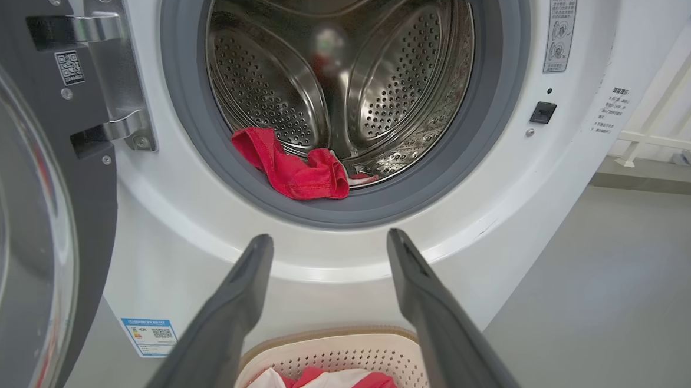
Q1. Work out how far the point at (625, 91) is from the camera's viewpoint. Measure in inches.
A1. 10.6 inches

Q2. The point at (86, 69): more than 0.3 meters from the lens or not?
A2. no

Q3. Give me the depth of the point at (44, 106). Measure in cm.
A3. 15.3 centimeters

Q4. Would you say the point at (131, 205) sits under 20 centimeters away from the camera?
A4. no

